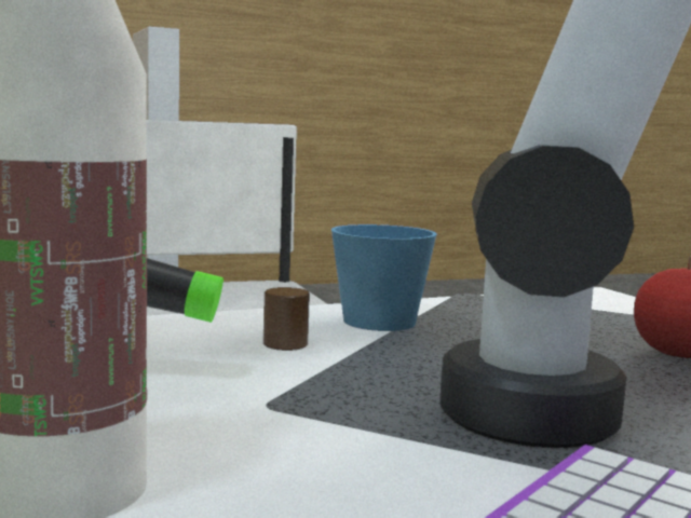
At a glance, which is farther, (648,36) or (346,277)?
(346,277)

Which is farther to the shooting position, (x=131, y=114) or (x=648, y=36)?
(x=648, y=36)

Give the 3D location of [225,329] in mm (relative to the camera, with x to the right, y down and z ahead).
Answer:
(-98, 58, 650)

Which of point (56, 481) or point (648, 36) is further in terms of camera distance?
point (648, 36)

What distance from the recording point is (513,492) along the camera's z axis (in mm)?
379

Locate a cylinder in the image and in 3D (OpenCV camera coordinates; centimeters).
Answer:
(286,318), at (-4.4, 4.4, 59.3)

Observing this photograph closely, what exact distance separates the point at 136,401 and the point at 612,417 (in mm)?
257

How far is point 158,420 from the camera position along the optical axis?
44.9 centimetres

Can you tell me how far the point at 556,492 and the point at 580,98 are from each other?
0.202m

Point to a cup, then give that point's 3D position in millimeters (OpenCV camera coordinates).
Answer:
(381, 274), at (29, 13, 648)

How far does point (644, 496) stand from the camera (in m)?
0.345

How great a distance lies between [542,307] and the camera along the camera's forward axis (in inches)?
17.33

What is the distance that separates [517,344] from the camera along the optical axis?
17.62 inches

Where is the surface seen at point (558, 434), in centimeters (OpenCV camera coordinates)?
(11.3, 9.3, 42.8)

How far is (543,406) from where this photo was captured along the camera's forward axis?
426 mm

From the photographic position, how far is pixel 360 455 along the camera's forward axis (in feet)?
1.355

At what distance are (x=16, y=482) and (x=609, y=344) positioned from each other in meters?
0.479

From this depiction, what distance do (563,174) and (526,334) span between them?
91mm

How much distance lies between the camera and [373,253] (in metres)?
0.644
